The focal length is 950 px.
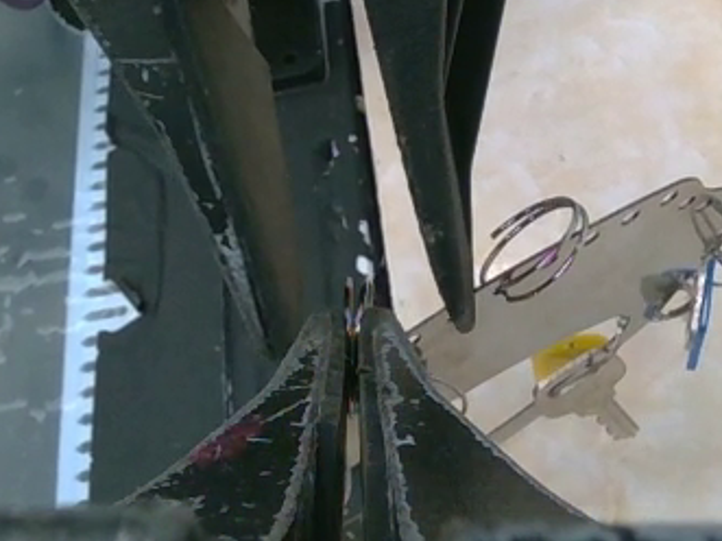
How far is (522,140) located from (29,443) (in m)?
0.230

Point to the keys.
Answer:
[579, 406]

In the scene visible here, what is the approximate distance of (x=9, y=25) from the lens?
0.477 metres

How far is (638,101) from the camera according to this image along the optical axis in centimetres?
39.2

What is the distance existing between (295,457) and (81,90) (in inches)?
15.49

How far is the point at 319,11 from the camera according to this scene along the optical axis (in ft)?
1.449

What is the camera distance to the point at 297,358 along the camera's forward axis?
119 mm

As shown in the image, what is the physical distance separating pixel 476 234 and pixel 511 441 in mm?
89

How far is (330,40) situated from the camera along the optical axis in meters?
0.438

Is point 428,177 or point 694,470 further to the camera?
point 694,470

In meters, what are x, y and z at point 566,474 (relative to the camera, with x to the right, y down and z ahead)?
(0.071, 0.070, 0.330)

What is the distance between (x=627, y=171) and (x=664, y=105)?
0.117ft

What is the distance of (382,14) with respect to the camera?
0.127 meters

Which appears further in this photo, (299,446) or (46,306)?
(46,306)

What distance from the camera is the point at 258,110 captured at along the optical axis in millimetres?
163

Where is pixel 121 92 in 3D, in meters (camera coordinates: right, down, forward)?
(-0.112, -0.083, 0.438)

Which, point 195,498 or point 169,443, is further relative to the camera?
point 169,443

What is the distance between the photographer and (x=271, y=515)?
0.074 meters
